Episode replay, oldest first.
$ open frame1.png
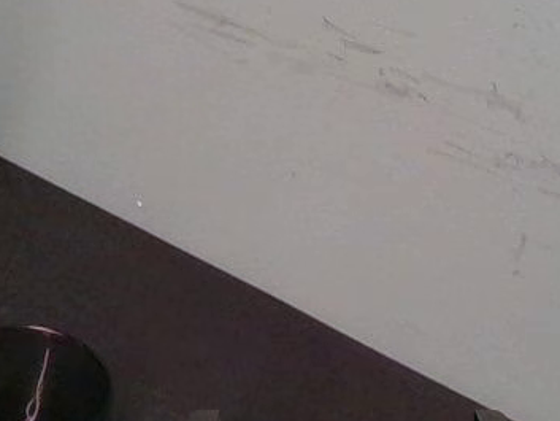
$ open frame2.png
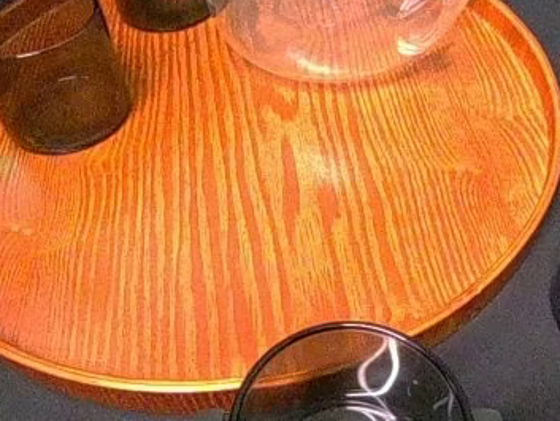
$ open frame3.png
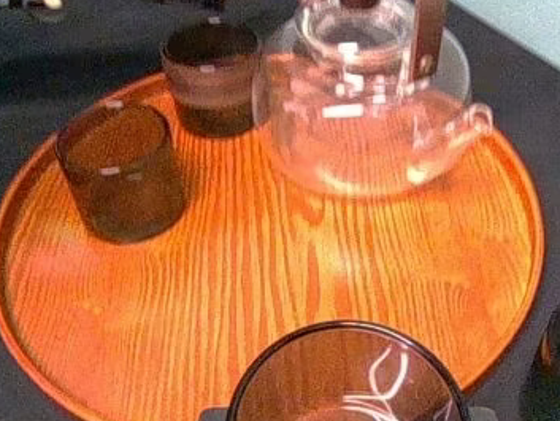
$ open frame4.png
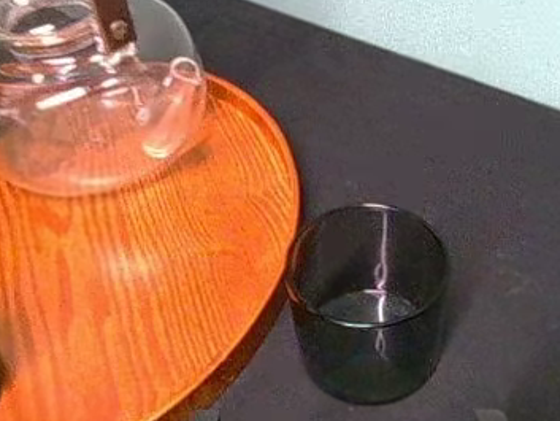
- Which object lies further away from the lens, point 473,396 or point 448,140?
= point 448,140
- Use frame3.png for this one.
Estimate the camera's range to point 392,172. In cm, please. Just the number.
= 36.9
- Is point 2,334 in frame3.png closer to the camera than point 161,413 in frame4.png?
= no
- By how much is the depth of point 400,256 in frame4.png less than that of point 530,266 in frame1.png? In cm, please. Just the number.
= 9.2
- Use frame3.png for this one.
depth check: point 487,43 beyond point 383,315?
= yes
